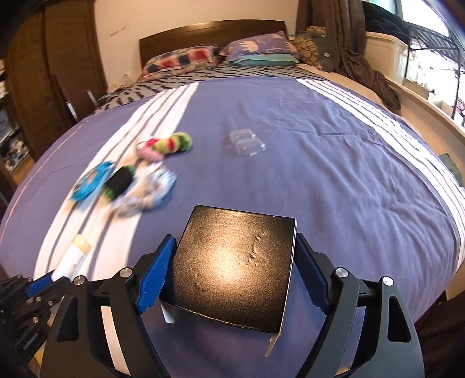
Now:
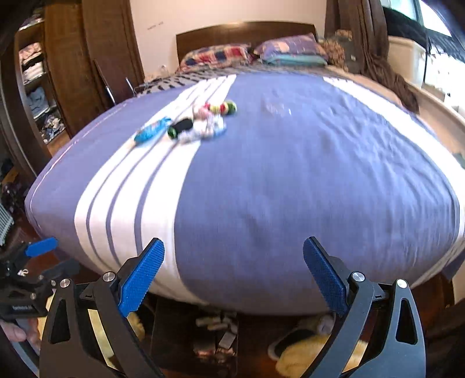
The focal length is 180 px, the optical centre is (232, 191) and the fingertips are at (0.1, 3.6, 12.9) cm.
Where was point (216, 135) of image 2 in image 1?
[157, 204]
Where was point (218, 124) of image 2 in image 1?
[160, 184]
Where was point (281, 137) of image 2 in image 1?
[251, 202]
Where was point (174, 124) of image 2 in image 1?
[109, 178]
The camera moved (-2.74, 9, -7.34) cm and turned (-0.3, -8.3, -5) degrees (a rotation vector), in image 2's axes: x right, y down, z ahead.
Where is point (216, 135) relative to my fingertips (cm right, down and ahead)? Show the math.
Match in image 1: (157, 204)
Lens distortion: small
With the camera's turn undone = (157, 204) rotated by (0.3, 8.3, 5) degrees = (185, 197)
Parallax in y = 197 - 135 = 62 px
Pixels from centre = 197 - 191 = 6 px
Depth = (focal length × move down - pixels from centre × move ahead) / parallax = (180 × 9 - 6 × (-7.34)) / 62 = (1620 - (-44.04)) / 62 = 1664.04 / 62 = 26.8 cm
Right of the camera ≈ -2.4 cm
Down from the camera ≈ -8.7 cm
From the fingertips = (right, down, depth) - fingertips = (-2.4, -8.7, 26.8) - (0.1, 3.6, 12.9) = (-2.5, -12.3, 13.9) cm
Between the fingers? no
